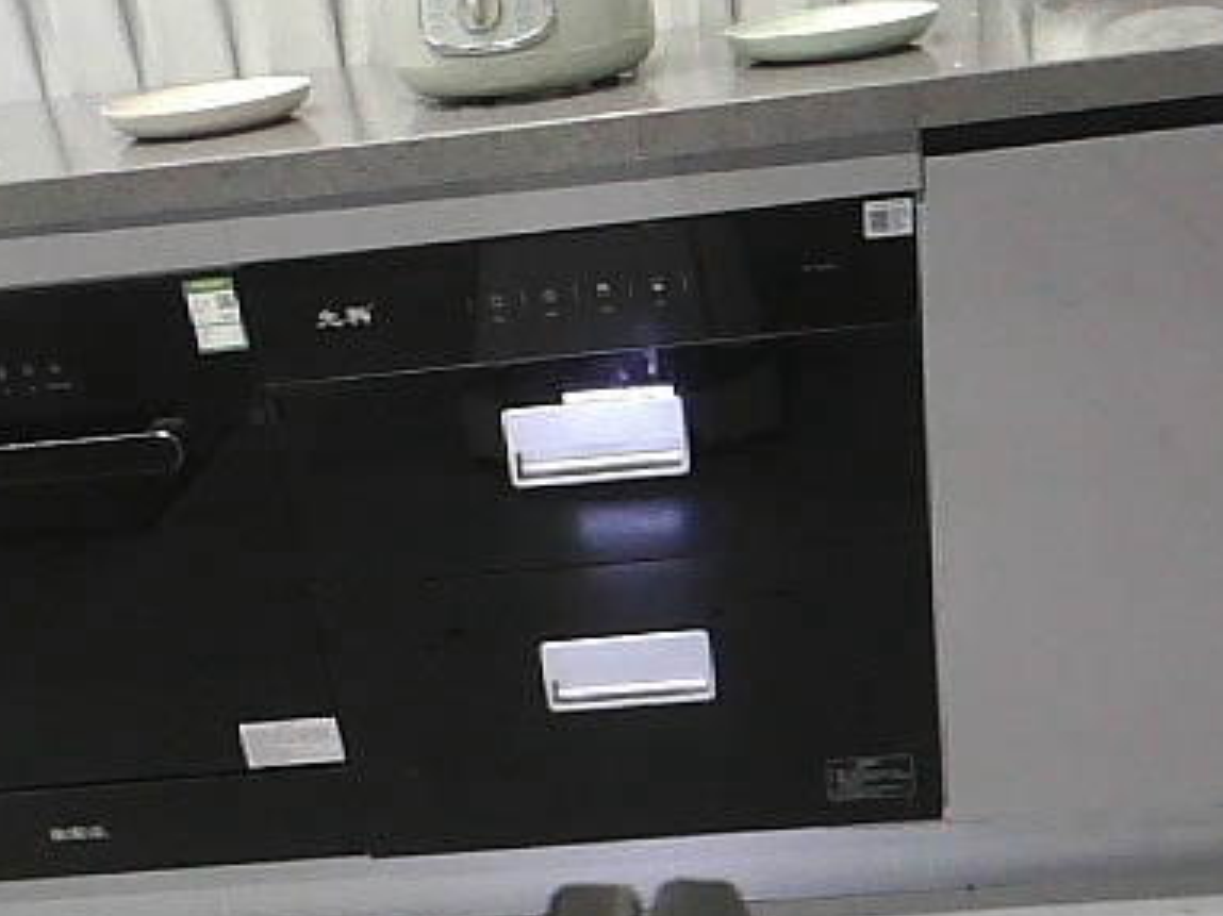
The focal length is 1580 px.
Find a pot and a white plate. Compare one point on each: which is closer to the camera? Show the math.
Pot: pixel (525, 14), depth ≈ 134.8 cm
White plate: pixel (850, 23), depth ≈ 148.6 cm
Depths: 134.8 < 148.6
Answer: pot
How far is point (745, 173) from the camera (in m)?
1.299
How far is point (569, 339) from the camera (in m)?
1.375
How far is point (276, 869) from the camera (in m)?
1.654
